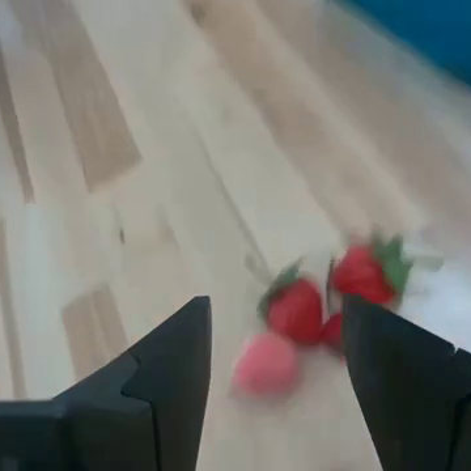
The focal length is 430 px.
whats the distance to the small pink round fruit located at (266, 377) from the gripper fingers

97 millimetres.

